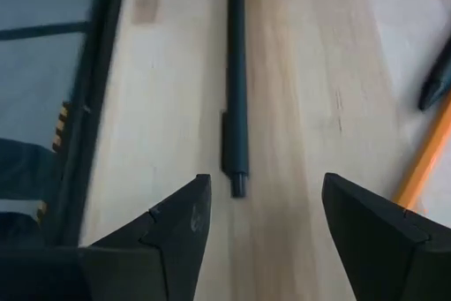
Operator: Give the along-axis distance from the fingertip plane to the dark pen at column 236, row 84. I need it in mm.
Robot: 45 mm.
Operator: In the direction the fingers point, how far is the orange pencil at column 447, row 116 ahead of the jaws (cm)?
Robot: 2.1 cm.
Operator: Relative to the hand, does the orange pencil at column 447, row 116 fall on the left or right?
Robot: Right.
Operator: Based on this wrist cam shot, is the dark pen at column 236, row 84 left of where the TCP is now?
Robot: Yes.
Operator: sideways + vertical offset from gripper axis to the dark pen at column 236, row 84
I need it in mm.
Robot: Left: 16 mm, up: 33 mm.
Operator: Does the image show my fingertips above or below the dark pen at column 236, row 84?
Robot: Below.
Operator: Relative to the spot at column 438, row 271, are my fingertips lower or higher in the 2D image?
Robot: Higher.
